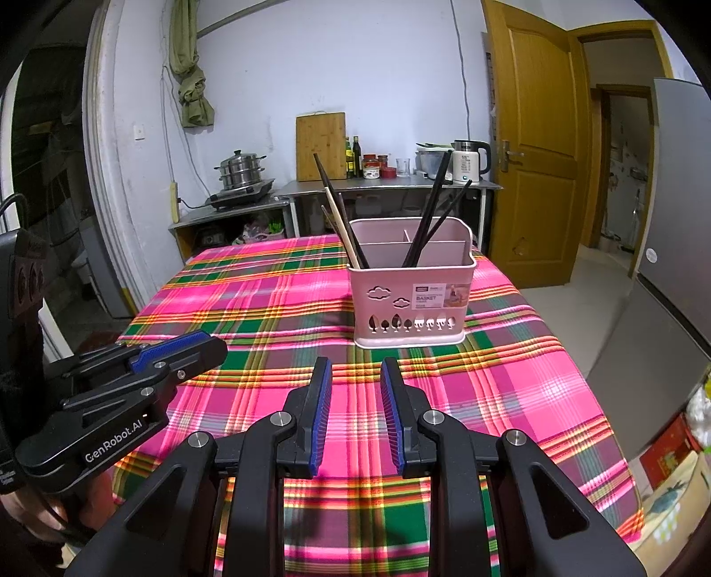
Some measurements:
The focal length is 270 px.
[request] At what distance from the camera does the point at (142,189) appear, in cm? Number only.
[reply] 100.5
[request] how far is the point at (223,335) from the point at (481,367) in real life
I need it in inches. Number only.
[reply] 14.4
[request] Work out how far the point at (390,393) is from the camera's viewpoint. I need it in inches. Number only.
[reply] 3.8
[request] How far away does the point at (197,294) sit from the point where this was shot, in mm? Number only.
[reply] 508
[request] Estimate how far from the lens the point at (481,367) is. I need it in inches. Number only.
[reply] 11.6
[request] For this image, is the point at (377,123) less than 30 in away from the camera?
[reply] No.
